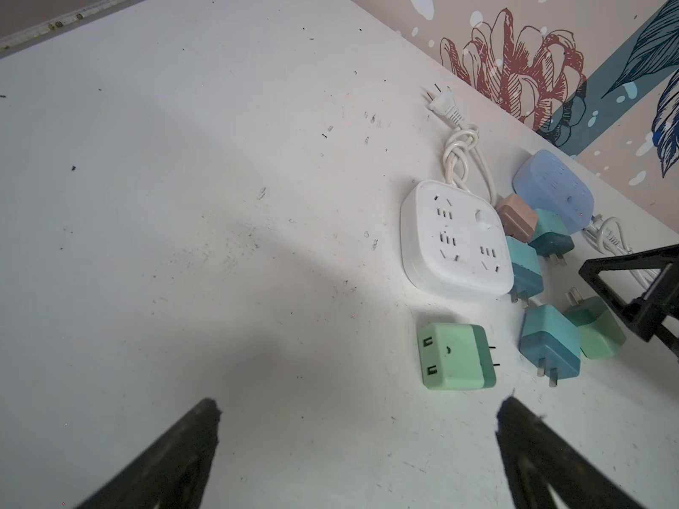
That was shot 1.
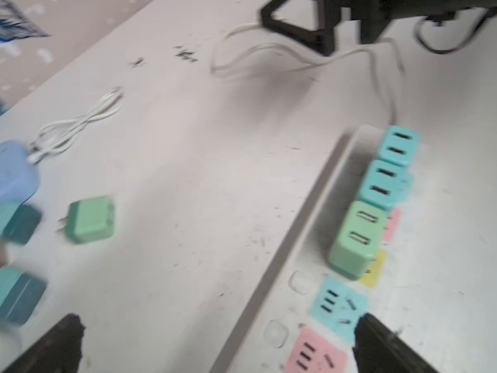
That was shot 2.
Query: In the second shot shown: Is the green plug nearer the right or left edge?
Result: left
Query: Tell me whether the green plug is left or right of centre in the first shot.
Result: right
